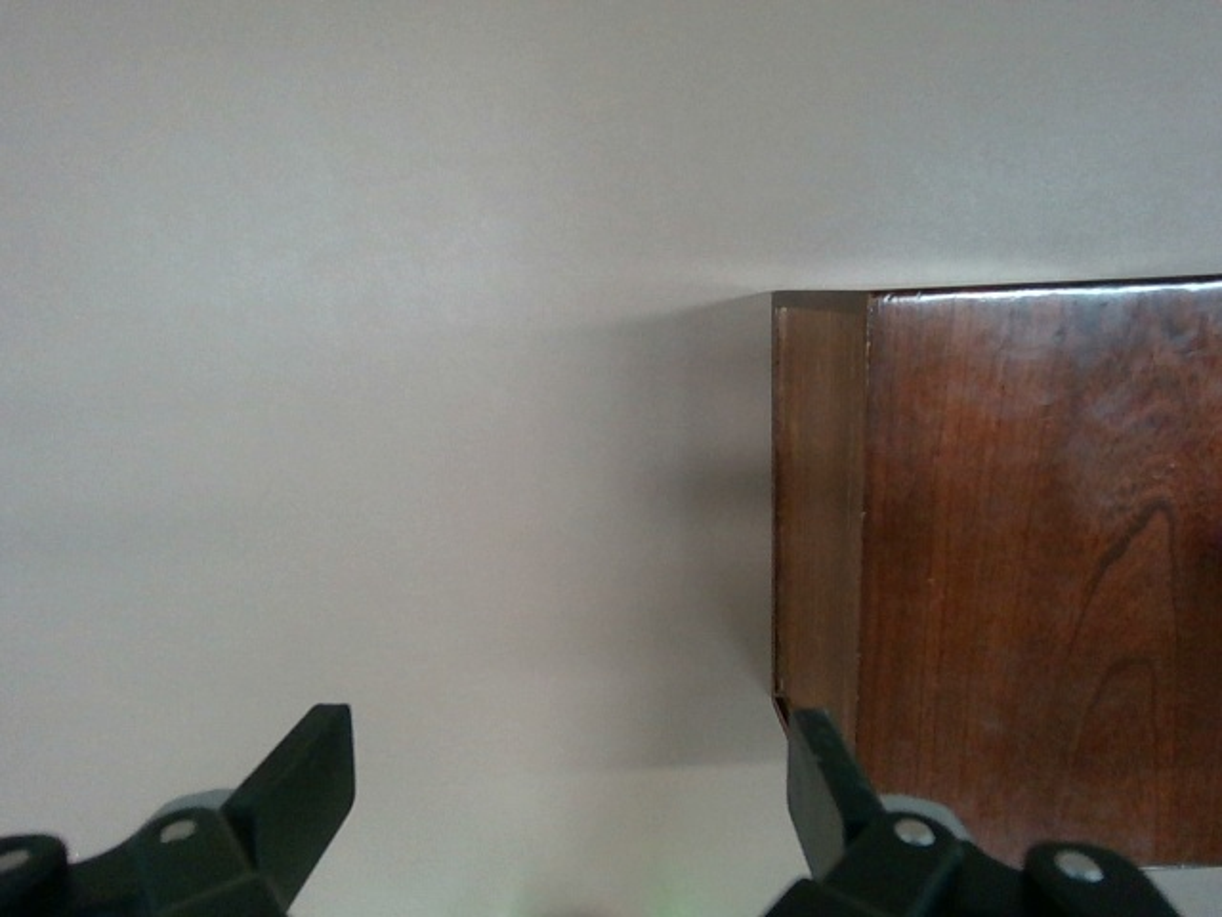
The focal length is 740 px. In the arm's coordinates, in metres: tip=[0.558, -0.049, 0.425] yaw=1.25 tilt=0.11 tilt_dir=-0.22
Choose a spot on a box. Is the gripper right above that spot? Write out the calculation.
Box: at (1011, 574)
Where the gripper would land: (597, 440)
Error right in the picture ≈ 0.222 m
Error up in the picture ≈ -0.044 m
Picture right, in the arm's axes = (cos(yaw), sin(yaw)) = (cos(1.25), sin(1.25)) = (0.315, 0.949)
Picture up, in the arm's axes = (-sin(yaw), cos(yaw)) = (-0.949, 0.315)
Move = error right * picture right + error up * picture up = 0.222 * (0.315, 0.949) + (-0.044) * (-0.949, 0.315) = (0.112, 0.197) m
Target = tip + move = (0.558, -0.049) + (0.112, 0.197) = (0.670, 0.148) m
Length of the move = sqrt(0.112^2 + 0.197^2) = 0.227 m
Lined up (within 0.02 m)? 0.227 >= 0.02, so no
